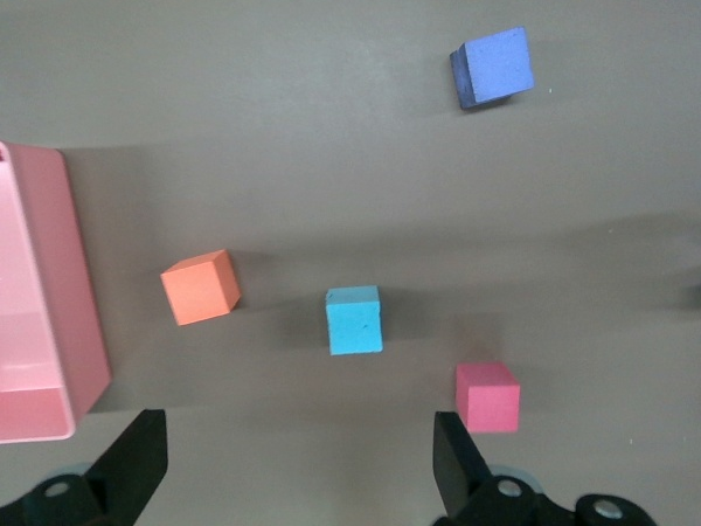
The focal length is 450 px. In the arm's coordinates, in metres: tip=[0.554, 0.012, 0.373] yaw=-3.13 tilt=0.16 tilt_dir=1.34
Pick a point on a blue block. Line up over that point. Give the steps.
Blue block: pixel (492, 69)
Spot straight below the gripper: (334, 225)
Gap right in the image ≈ 0.158 m
Gap up in the image ≈ 0.163 m
Image right, in the arm's axes = (cos(yaw), sin(yaw)) = (cos(-3.13), sin(-3.13)) = (-1.000, -0.012)
Image up, in the arm's axes = (-sin(yaw), cos(yaw)) = (0.012, -1.000)
Move = gap right × image right + gap up × image up = 0.158 × (-1.000, -0.012) + 0.163 × (0.012, -1.000) = (-0.156, -0.165) m
Goal = tip + move = (0.554, 0.012) + (-0.156, -0.165) = (0.398, -0.153) m
Distance to move = √((-0.156)² + (-0.165)²) = 0.227 m
Lined up before moving (within 0.02 m)? 0.227 ≥ 0.02, so no
